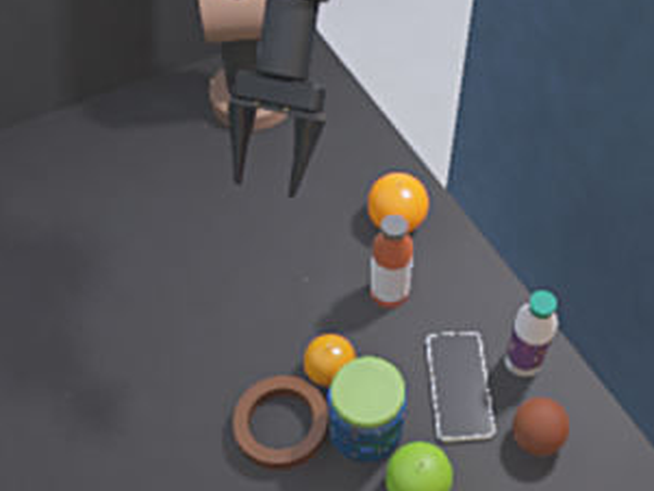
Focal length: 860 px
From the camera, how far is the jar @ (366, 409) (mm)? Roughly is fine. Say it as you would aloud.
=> Nine hundred sixteen millimetres
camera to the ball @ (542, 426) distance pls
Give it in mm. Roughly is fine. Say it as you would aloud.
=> Nine hundred forty-five millimetres
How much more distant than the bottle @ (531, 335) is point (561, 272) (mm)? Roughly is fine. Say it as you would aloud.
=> Seven hundred seventy millimetres
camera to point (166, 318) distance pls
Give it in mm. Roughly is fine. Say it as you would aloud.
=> One thousand one hundred fourteen millimetres
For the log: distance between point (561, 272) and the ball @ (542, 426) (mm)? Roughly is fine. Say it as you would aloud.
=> Eight hundred forty-six millimetres
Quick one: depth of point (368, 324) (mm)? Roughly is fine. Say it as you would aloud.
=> One thousand one hundred millimetres
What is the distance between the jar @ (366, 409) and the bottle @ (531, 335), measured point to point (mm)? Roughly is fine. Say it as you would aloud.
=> Two hundred thirteen millimetres
